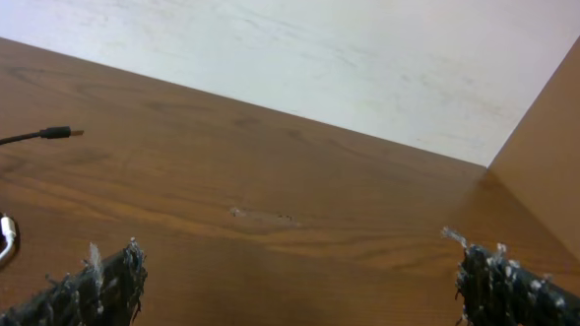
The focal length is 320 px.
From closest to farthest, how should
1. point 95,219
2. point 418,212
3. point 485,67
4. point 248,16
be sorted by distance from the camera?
point 95,219 → point 418,212 → point 248,16 → point 485,67

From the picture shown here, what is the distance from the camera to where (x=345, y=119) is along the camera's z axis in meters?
0.639

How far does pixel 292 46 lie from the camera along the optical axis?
561 mm

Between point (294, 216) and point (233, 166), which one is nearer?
point (294, 216)

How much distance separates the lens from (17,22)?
1.720 feet

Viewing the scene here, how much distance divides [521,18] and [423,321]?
21.61 inches

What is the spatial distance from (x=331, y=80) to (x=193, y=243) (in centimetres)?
40.8

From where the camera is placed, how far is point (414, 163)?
60.9cm

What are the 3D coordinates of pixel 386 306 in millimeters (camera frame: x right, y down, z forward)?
(94, 140, 307)

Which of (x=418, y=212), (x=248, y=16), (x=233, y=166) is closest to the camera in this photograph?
(x=233, y=166)

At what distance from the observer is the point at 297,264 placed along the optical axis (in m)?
0.318

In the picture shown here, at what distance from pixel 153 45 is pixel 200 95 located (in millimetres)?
112

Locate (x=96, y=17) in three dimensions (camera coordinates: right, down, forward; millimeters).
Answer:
(-318, -239, 524)

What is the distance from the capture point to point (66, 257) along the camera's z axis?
0.255 meters

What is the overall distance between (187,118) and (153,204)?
0.200m

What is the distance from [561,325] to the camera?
0.059 meters

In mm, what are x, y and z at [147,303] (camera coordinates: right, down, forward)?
(-109, 107, 243)

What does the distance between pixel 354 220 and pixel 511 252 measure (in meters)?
0.246

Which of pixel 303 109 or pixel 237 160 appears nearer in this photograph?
pixel 237 160

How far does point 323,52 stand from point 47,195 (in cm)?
45.3

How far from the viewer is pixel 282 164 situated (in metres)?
0.463

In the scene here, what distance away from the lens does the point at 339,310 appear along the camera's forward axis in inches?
11.31

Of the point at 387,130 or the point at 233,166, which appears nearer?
the point at 233,166
